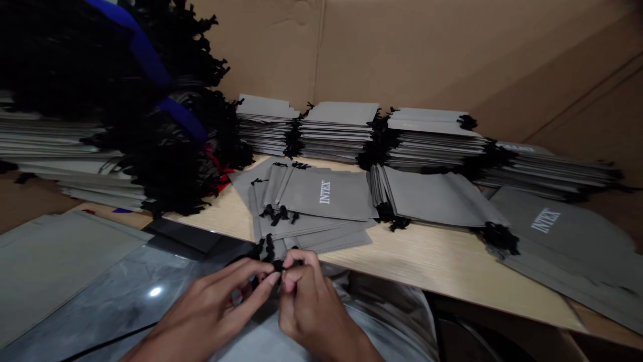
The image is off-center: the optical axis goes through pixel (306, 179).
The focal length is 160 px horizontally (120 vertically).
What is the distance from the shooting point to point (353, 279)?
40.4cm

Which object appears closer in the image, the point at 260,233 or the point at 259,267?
the point at 259,267

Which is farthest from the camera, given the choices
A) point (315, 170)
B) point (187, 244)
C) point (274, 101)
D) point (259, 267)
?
point (187, 244)

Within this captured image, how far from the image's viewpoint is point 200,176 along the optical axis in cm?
32.0

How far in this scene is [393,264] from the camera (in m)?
0.244

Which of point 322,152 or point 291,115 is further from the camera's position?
point 291,115

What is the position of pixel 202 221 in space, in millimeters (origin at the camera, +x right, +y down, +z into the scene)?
(-192, 104, 292)

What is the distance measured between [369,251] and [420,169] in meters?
0.336

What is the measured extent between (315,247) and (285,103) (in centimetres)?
61.3

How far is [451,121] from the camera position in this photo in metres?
0.409

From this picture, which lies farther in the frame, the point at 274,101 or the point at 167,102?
the point at 274,101

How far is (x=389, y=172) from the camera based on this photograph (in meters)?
0.377

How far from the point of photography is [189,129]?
27.0 centimetres

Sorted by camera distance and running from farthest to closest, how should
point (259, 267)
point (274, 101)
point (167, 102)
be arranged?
point (274, 101)
point (167, 102)
point (259, 267)

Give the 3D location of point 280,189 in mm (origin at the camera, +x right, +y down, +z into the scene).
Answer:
(-55, 29, 331)

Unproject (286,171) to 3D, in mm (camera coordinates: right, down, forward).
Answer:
(-52, -26, 398)

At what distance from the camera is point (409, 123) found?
16.22 inches

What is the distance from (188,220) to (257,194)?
136mm

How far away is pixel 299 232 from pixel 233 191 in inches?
7.78

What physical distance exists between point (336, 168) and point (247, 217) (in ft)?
0.924

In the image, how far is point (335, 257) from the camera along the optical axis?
0.250 m

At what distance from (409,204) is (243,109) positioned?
24.03 inches

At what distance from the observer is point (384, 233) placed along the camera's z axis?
28.5 centimetres
